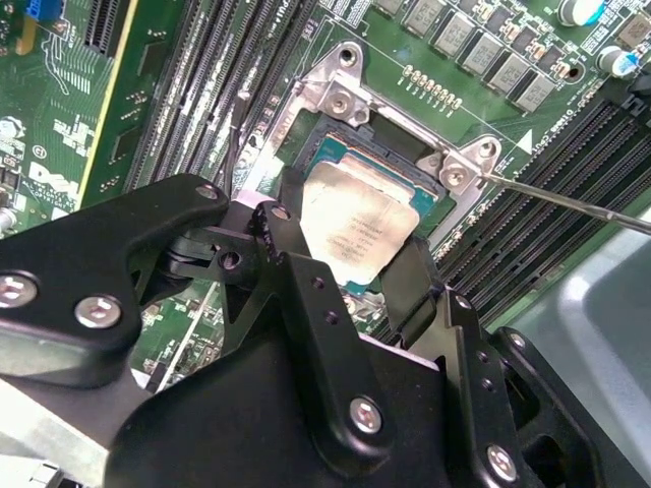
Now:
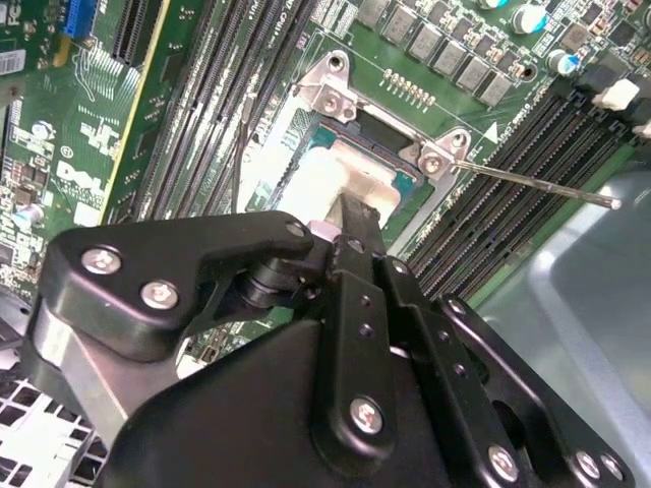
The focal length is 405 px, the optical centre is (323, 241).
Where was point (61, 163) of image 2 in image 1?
[33, 164]
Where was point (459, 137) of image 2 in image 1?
[487, 146]
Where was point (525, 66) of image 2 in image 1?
[571, 65]
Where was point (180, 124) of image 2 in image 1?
[166, 124]
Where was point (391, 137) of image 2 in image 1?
[408, 144]
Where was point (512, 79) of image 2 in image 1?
[554, 80]
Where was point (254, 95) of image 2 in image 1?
[249, 94]
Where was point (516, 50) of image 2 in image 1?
[561, 45]
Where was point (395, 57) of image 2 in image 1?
[417, 51]
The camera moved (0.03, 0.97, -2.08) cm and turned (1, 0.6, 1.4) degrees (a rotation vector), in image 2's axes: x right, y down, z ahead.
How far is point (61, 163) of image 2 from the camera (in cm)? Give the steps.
In image 1: (33, 164)
Lens distortion: small
With the camera's turn undone = (33, 164) rotated by (-1, -0.6, -1.4) degrees = (26, 178)
Shift in x = 26 - 61 = -35 px
Pixels from centre = 26 - 323 = -297 px
Depth = (focal length * move right - pixels from centre * move ahead) / shift = (405 * 0.03 - (-297) * (-2.08)) / (-35) = (12.15 - 617.76) / (-35) = -605.61 / (-35) = 17.3 cm
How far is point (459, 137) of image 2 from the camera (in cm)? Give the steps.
In image 1: (487, 146)
Lens distortion: small
With the camera's turn undone = (487, 146) rotated by (-1, -0.6, -1.4) degrees = (479, 150)
Shift in x = 479 - 459 = 20 px
Pixels from centre = 479 - 323 = 156 px
Depth = (focal length * move right - pixels from centre * move ahead) / shift = (405 * 0.03 - 156 * (-2.08)) / 20 = (12.15 - (-324.48)) / 20 = 336.63 / 20 = 16.8 cm
